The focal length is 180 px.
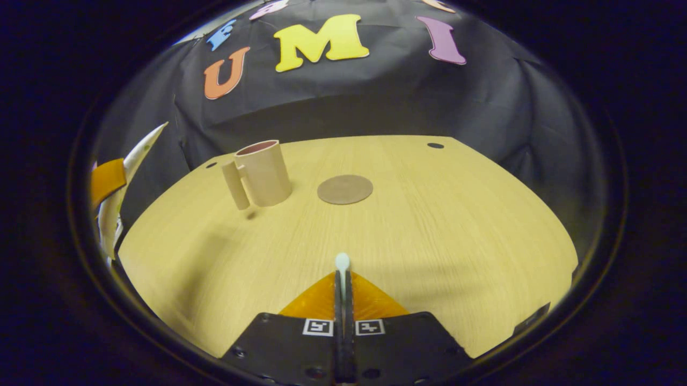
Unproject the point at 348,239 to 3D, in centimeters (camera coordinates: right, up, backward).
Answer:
(0.3, -5.3, -19.0)

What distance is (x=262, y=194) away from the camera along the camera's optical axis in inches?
9.91

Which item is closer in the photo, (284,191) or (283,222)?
(283,222)

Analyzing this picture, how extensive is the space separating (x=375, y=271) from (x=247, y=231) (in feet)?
0.594

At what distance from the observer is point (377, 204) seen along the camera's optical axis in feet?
0.794

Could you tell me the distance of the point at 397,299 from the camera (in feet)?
0.391

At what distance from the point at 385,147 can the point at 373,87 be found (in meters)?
0.257

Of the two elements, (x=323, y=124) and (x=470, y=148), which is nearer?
(x=470, y=148)

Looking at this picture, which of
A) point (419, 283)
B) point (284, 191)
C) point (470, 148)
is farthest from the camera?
point (470, 148)

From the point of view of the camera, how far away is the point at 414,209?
22.2 centimetres

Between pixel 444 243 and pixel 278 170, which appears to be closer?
pixel 444 243

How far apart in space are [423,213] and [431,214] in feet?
0.035

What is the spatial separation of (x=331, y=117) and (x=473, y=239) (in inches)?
23.30

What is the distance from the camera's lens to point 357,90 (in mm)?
476

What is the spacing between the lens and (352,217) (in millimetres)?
223

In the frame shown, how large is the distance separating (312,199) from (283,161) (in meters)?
0.087

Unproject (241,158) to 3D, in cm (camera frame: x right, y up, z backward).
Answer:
(-15.2, 6.5, -21.4)

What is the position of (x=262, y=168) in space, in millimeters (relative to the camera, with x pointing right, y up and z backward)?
(-122, 51, -230)

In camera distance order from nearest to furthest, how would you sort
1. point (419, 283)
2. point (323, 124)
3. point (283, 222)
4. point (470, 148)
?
1. point (419, 283)
2. point (283, 222)
3. point (470, 148)
4. point (323, 124)

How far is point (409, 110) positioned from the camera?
500 millimetres

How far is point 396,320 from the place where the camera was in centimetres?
6.2

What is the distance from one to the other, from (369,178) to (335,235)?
15.7 centimetres

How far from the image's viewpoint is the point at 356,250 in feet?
0.576
